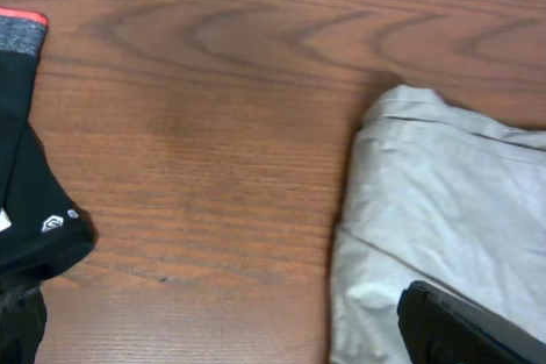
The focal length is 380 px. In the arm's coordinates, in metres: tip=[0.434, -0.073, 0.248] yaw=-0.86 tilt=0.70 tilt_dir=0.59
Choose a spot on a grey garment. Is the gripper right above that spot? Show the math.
Grey garment: at (469, 186)
Going straight down, the gripper lands at: (192, 272)
Gap right in the image ~ 0.265 m
Gap up in the image ~ 0.084 m
Image right, in the arm's axes = (cos(yaw), sin(yaw)) = (cos(-0.86), sin(-0.86)) = (0.652, -0.758)
Image up, in the arm's axes = (-sin(yaw), cos(yaw)) = (0.758, 0.652)
Move = gap right * image right + gap up * image up = 0.265 * (0.652, -0.758) + 0.084 * (0.758, 0.652) = (0.236, -0.146) m
Goal = tip + move = (0.434, -0.073) + (0.236, -0.146) = (0.670, -0.219) m
Length of the move = sqrt(0.236**2 + (-0.146)**2) = 0.278 m
Lined up (within 0.02 m)? 0.278 >= 0.02, so no
